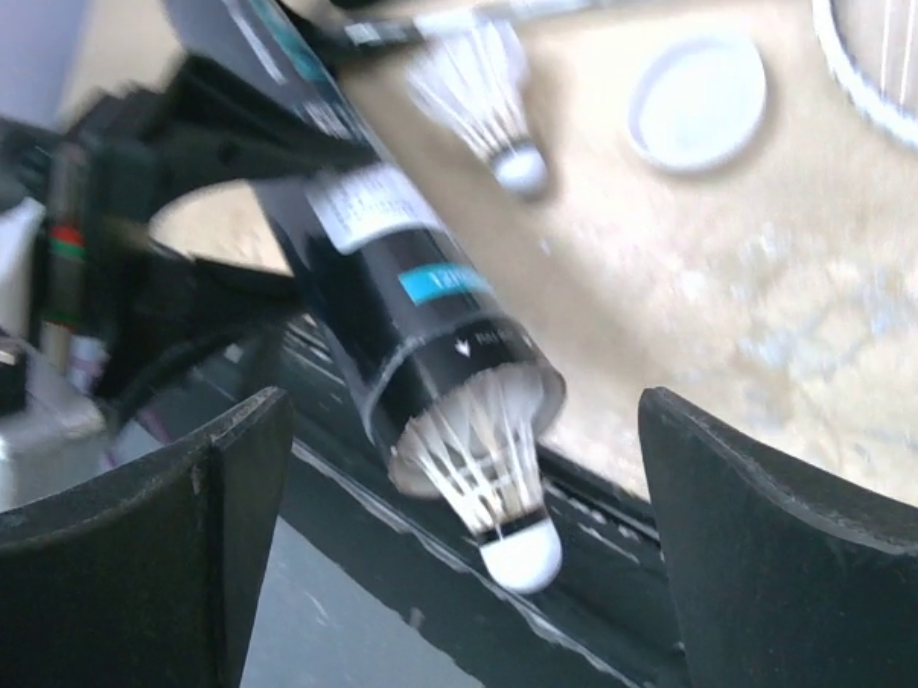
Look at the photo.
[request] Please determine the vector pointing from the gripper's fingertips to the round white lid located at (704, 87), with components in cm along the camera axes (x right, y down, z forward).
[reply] (11.2, -13.2, 16.3)
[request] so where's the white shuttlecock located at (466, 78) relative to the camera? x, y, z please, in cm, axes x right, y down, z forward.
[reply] (-0.3, -13.2, 34.1)
